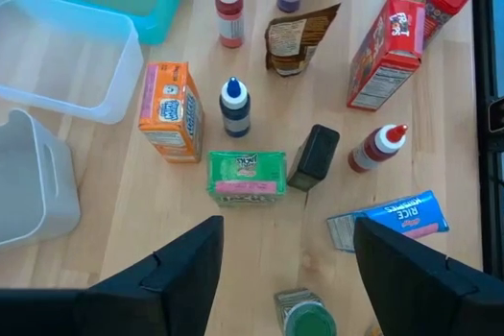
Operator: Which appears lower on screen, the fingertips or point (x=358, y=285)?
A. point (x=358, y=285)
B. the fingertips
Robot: A. point (x=358, y=285)
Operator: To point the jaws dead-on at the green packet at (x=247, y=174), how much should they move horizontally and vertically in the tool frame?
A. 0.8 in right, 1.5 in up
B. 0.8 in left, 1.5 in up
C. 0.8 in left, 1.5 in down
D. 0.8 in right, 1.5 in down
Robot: C. 0.8 in left, 1.5 in down
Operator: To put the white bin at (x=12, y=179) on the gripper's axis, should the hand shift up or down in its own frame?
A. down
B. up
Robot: A. down
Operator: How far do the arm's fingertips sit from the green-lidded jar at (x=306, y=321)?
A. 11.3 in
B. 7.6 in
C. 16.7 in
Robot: B. 7.6 in
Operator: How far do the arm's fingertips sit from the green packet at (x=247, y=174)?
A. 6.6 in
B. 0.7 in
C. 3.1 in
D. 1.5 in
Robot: A. 6.6 in
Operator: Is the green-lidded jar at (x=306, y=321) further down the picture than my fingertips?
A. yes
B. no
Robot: A. yes
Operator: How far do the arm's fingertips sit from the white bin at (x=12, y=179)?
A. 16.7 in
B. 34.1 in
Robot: A. 16.7 in
